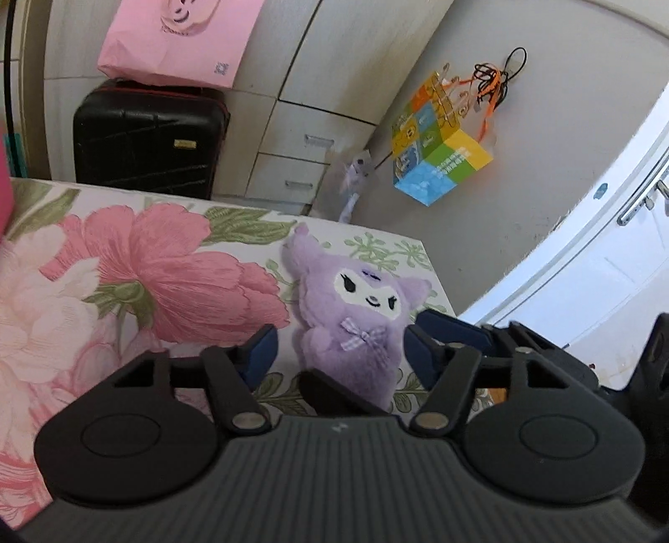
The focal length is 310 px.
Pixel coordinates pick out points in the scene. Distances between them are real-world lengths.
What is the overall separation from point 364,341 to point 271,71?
30.42 inches

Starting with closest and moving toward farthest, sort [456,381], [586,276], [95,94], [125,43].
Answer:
[456,381] < [125,43] < [95,94] < [586,276]

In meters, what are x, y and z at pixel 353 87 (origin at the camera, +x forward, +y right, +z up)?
(0.801, 0.045, 0.493)

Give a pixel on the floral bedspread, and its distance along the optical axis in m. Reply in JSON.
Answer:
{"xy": [167, 271], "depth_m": 0.173}

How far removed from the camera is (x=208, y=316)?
0.169 metres

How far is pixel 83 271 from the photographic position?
0.463 ft

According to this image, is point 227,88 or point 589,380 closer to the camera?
point 589,380

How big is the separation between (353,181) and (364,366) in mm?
844

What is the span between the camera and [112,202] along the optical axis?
0.179 m

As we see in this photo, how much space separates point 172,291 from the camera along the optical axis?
167 millimetres

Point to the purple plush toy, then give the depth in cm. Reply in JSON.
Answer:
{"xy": [356, 330], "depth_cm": 16.5}

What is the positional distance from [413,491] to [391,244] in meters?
0.266

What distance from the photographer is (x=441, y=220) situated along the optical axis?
2.218 feet

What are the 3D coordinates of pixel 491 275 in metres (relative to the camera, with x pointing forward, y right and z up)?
(0.549, 0.295, -0.032)

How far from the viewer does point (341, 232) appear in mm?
277

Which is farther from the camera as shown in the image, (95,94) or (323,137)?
(323,137)

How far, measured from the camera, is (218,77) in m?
0.520

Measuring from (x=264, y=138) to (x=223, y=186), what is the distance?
215mm

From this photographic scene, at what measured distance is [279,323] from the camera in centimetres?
18.8
